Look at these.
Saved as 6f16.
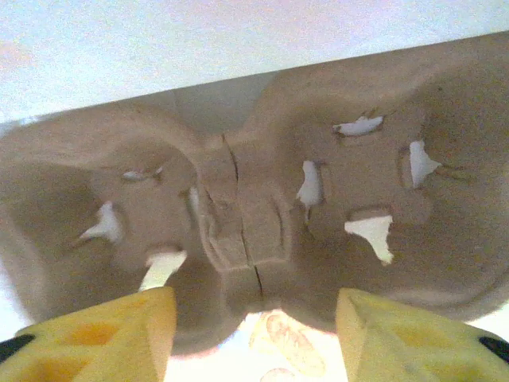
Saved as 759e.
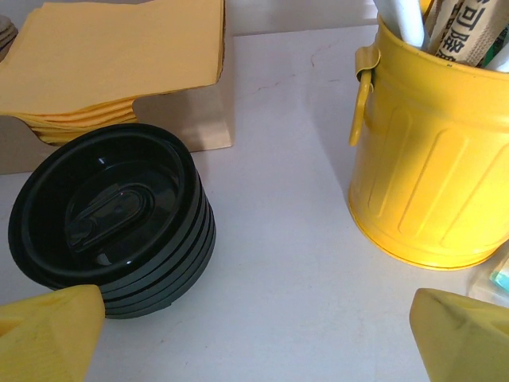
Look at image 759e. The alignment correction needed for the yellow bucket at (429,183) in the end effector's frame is 72 millimeters right and 16 millimeters up.
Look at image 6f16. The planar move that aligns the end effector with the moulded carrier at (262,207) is 2 millimeters right and 15 millimeters up.
